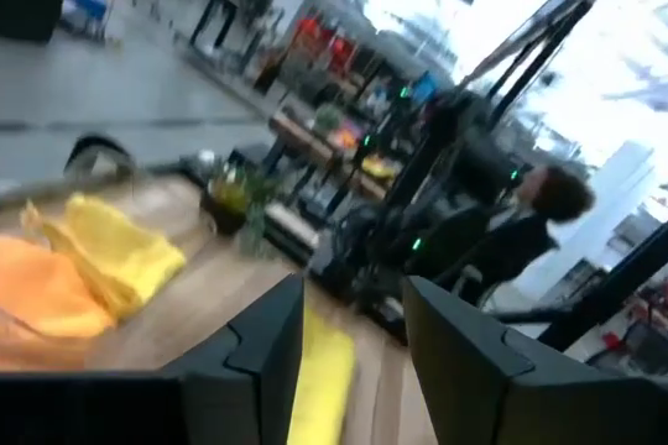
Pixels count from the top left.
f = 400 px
measured fingertip distance to the orange microfiber towel located at column 26, row 278	341 mm
the yellow towel located at column 125, row 257 offset from gripper (L/R)	left by 228 mm
gripper advance to level with the yellow towel located at column 125, row 257	300 mm
